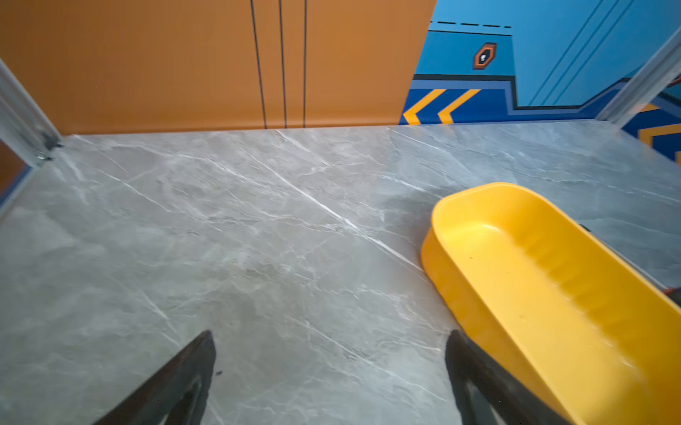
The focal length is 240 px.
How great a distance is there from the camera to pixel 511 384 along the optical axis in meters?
0.07

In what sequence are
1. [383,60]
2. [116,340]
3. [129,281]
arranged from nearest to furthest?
[116,340] < [129,281] < [383,60]

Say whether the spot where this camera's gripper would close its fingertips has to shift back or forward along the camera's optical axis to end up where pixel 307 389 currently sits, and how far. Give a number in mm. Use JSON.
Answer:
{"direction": "forward", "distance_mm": 102}

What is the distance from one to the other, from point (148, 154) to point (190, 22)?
180 millimetres

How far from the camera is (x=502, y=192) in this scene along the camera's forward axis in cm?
28.5

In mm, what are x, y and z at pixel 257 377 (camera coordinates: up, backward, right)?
(-131, -197, -63)

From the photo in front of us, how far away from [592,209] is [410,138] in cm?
30.0

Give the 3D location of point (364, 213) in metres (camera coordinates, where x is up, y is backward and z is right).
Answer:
(-0.006, -0.319, 0.041)

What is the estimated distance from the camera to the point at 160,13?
30.8cm

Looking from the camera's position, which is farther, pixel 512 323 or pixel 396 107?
pixel 396 107

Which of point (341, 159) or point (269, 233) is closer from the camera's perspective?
point (269, 233)

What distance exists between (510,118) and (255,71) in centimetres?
58.0

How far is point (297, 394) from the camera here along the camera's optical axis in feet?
0.63

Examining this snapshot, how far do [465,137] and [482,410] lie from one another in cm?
48.0

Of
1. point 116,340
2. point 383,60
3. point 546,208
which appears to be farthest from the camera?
point 383,60

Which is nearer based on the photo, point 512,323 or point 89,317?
point 89,317

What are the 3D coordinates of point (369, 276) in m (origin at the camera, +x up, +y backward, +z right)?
(-0.070, -0.263, 0.039)

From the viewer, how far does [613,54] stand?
50.7 centimetres

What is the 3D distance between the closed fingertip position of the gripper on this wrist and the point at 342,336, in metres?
0.14

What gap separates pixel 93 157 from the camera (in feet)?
1.09

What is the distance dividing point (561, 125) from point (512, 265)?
0.46 metres

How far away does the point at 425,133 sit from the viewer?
0.46 meters

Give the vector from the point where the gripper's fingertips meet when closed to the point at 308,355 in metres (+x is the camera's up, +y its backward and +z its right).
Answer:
(-0.070, -0.117, -0.022)

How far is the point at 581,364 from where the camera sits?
22.8cm

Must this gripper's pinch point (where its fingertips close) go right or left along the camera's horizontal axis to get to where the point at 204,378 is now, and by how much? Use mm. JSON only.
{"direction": "left", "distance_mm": 45}

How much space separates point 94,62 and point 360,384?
1.635ft

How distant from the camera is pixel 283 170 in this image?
13.99 inches
